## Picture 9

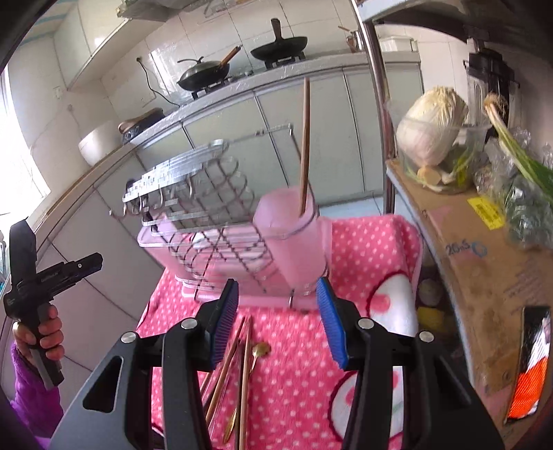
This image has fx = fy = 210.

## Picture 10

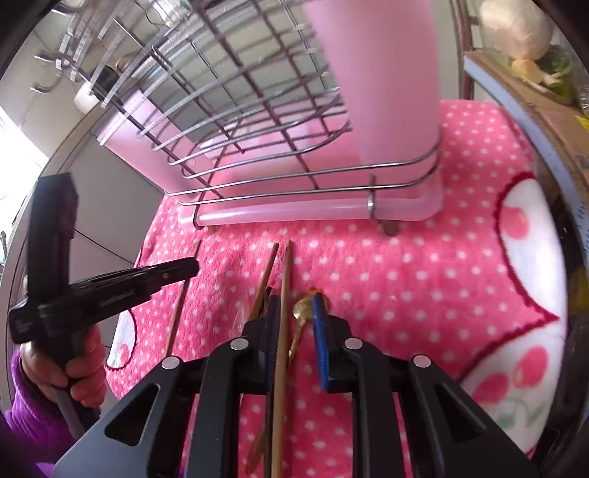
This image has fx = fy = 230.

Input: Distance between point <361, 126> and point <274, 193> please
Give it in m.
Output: Close to 0.086 m.
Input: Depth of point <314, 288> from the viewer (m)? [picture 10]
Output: About 0.168 m.
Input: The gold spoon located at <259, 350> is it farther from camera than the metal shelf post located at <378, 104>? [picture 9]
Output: No
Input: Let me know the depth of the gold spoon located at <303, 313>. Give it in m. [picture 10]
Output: I'd estimate 0.157 m.
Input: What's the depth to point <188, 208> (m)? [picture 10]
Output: It's about 0.229 m away.
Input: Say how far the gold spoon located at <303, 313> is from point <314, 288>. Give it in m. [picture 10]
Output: They're about 0.021 m apart.
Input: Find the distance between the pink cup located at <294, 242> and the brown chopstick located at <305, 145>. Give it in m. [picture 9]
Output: It comes to 0.090 m.
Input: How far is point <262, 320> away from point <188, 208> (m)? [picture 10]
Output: The distance is about 0.184 m.
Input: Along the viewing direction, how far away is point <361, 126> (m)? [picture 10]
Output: The depth is 0.104 m.
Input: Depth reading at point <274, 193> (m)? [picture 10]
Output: About 0.170 m from the camera.
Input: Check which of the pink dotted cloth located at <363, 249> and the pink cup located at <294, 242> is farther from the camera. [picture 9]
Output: The pink dotted cloth is farther.
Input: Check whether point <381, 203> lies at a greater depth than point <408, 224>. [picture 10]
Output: No
